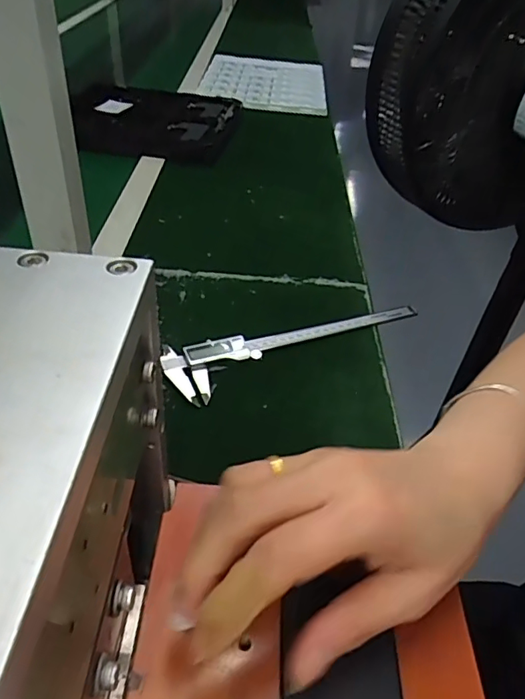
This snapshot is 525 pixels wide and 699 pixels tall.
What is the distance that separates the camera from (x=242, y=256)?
0.711 metres

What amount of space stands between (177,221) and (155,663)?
0.596 m

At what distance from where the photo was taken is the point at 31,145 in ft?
1.378

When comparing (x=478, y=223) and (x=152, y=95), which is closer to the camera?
(x=478, y=223)

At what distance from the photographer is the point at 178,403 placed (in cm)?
45.8

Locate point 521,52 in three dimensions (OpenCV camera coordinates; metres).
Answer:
(0.263, -0.303, 0.536)

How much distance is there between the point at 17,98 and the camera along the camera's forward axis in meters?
0.395

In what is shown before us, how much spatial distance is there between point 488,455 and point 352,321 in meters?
0.318

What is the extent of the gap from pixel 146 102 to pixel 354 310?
642mm

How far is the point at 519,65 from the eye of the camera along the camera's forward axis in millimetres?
534

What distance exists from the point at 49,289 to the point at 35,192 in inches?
12.91

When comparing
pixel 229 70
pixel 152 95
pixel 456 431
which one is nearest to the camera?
pixel 456 431

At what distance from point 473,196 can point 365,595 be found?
48.3cm

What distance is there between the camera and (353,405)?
47.6 centimetres

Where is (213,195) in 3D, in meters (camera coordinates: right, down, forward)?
(-0.070, -0.219, 0.751)

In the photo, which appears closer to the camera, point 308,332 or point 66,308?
point 66,308

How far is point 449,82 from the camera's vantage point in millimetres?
542

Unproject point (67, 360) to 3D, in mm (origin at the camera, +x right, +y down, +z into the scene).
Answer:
(-52, 3, 142)

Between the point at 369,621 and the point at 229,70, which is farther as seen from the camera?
the point at 229,70

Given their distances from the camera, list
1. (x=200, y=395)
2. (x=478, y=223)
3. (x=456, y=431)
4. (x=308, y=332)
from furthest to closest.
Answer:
(x=478, y=223) → (x=308, y=332) → (x=200, y=395) → (x=456, y=431)

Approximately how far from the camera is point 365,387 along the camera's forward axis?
491mm

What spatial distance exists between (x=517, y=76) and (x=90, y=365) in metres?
0.572

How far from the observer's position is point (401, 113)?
548mm
